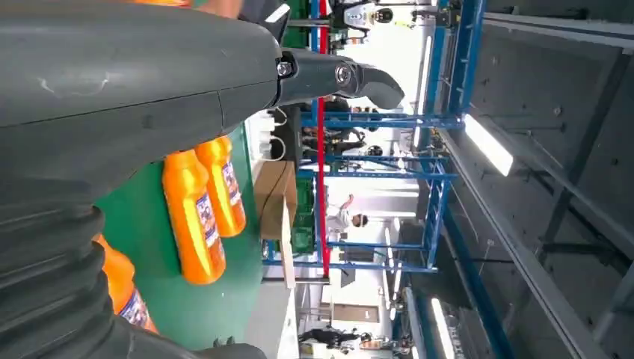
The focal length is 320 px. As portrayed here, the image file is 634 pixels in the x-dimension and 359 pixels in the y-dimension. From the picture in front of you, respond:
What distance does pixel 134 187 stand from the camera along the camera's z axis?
459 millimetres

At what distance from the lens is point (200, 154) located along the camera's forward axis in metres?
0.598

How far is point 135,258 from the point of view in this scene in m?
0.463

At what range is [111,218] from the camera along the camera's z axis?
413mm
